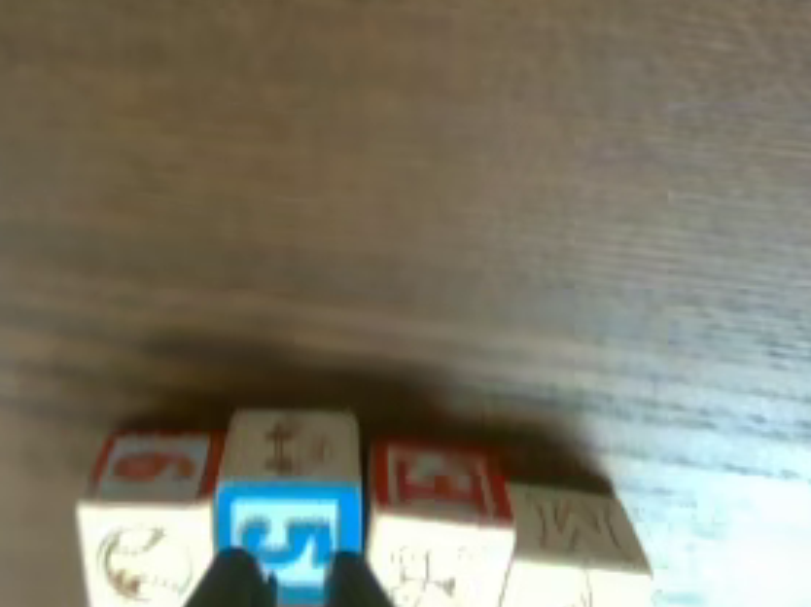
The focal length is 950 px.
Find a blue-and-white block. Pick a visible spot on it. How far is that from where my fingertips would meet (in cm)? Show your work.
Where the fingertips would meet: pixel (284, 598), depth ≈ 9.5 cm
Blue-and-white block: pixel (290, 512), depth ≈ 19.2 cm
Ahead = object depth - fingertip depth = 19.2 - 9.5 = 9.7 cm
Right of the fingertips ≈ 0.1 cm
Down from the fingertips ≈ 1.8 cm
Total distance = √(ahead² + right² + down²) = √(9.7² + 0.1² + 1.8²) = 9.9 cm
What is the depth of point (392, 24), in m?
0.192
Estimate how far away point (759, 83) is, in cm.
19.2
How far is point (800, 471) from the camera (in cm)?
22.1
